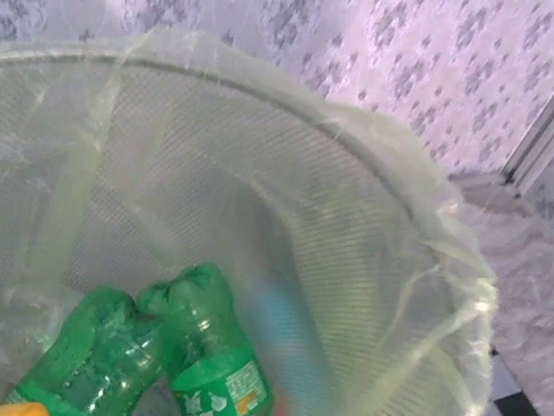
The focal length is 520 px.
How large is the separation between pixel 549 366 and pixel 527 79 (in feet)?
1.247

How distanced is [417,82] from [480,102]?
0.135 metres

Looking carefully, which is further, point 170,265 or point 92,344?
point 170,265

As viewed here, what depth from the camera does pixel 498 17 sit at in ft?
1.913

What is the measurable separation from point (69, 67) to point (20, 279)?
140 millimetres

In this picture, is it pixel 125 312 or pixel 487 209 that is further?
pixel 487 209

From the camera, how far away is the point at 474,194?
75.1 centimetres

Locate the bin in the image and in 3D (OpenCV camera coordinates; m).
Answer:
(453, 275), at (0.070, 0.027, 0.200)

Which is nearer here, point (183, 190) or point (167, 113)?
point (167, 113)

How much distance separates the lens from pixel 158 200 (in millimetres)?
319

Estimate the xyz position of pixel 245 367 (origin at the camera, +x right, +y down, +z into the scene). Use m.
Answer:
(-0.020, 0.104, 0.331)

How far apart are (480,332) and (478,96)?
0.561 m

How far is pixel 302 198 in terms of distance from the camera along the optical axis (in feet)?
0.967

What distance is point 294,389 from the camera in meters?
0.341

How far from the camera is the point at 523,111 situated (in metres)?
0.746

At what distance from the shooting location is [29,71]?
25.2 centimetres

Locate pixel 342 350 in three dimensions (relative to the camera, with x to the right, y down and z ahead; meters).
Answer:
(0.038, 0.082, 0.292)

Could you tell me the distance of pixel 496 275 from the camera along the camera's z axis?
0.636 metres
